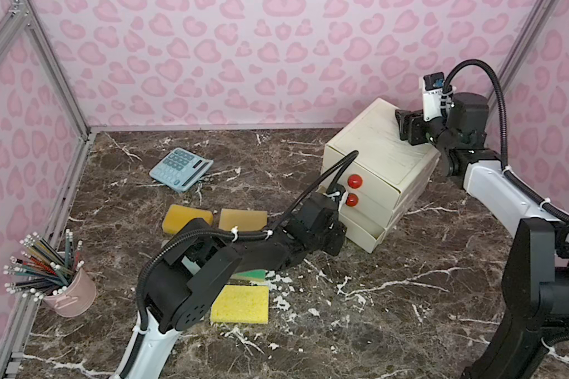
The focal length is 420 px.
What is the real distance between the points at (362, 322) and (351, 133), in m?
0.403
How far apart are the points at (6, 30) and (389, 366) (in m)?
1.041
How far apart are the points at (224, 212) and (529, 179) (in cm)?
78.8
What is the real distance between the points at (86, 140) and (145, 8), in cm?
46.9
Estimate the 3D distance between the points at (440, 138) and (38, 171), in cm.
95.2
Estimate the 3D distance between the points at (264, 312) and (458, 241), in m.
0.493
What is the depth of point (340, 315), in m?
0.884
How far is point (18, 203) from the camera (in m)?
0.976
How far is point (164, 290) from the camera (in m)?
0.548
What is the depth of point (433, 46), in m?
1.073
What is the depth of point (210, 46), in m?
1.072
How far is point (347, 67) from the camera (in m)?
1.123
